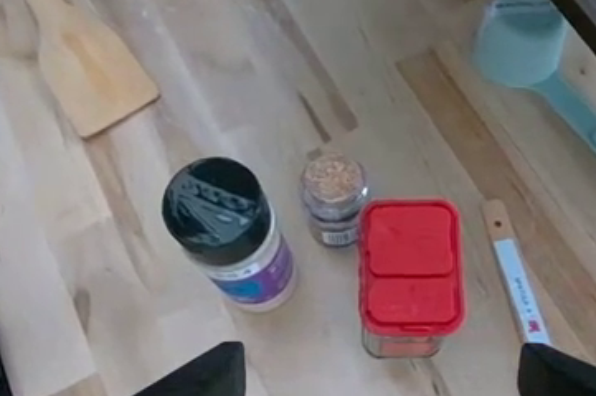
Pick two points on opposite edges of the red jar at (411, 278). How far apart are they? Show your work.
True span: about 4.7 cm
Opposite edges: (360, 278), (461, 278)
Span in pixels = 461 - 360 = 101 px
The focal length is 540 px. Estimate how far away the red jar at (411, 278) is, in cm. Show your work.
Distance = focal length * true span / span in pixels = 540 * 4.7 / 101 = 25.1 cm
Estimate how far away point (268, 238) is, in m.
0.249
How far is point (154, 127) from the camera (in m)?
0.376
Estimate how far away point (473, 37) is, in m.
0.384
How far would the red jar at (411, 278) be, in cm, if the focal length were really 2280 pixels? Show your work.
Distance = focal length * true span / span in pixels = 2280 * 4.7 / 101 = 106.1 cm
